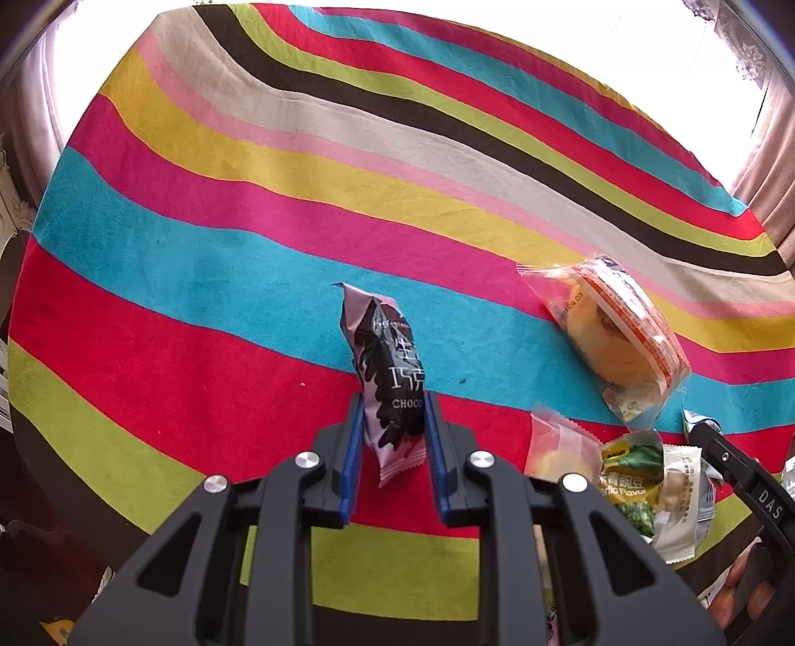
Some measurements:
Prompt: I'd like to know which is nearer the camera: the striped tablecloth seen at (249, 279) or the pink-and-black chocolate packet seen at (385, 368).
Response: The pink-and-black chocolate packet.

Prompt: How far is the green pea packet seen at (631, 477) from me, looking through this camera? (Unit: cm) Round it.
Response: 10 centimeters.

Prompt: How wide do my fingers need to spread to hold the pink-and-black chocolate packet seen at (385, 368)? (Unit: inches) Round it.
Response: 1 inch.

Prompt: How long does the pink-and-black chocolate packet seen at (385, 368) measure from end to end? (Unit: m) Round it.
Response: 0.07 meters.

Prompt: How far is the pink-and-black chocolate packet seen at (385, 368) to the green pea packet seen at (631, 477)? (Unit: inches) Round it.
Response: 5 inches.

